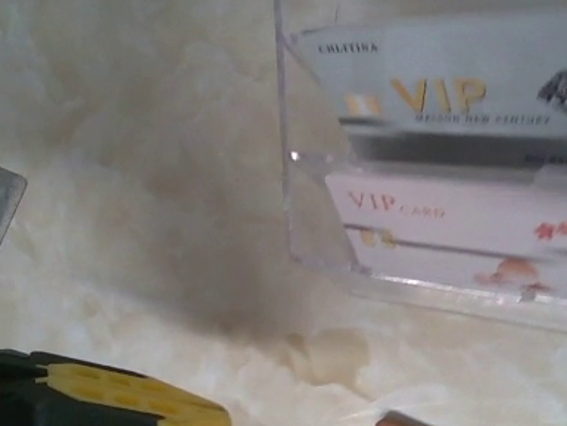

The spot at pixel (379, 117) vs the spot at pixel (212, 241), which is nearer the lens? The spot at pixel (379, 117), it seems.
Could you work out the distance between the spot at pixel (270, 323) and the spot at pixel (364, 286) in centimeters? I'd say 5.0 centimetres.
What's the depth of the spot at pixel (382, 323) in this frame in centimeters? About 22.1 centimetres.
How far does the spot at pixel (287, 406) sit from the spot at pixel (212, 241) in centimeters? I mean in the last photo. 8.1 centimetres or so.
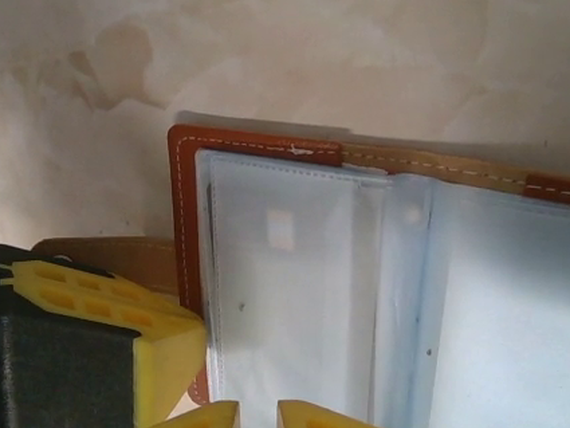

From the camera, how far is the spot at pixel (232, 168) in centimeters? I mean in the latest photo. Its depth is about 14.8 centimetres.
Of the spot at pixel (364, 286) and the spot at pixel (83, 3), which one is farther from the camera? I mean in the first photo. The spot at pixel (83, 3) is further.
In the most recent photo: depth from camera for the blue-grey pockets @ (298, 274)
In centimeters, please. The depth is 14.5 centimetres.
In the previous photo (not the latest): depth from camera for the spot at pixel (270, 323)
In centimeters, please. Somewhere near 25.1 centimetres.
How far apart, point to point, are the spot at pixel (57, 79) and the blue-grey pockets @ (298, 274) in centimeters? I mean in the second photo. They're about 11.7 centimetres apart.
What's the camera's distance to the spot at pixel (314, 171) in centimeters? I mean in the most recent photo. 13.4 centimetres.
